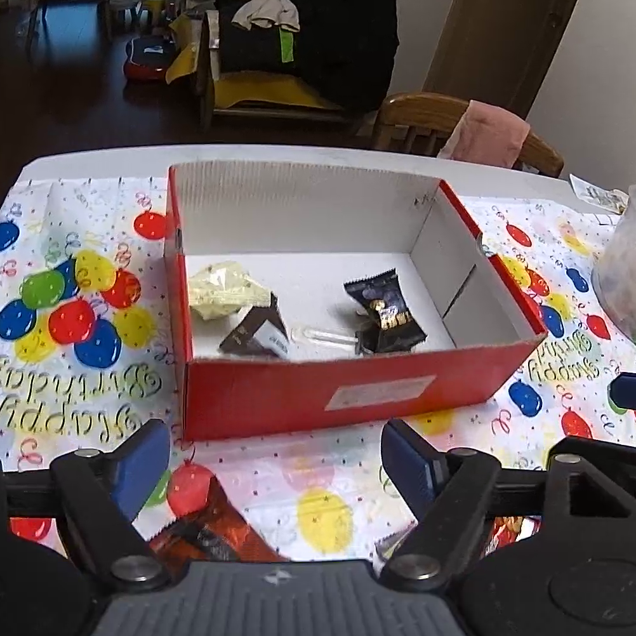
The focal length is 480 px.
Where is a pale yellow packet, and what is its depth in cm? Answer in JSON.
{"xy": [225, 292], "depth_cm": 37.4}
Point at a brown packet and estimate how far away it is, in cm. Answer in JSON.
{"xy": [259, 333], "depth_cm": 38.3}
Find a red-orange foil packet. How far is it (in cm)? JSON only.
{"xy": [212, 533], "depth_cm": 25.5}
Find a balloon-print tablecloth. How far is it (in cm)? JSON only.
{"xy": [53, 336], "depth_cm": 37.7}
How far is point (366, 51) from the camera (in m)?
1.802
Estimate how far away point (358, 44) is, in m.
1.770
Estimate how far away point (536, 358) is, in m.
0.463
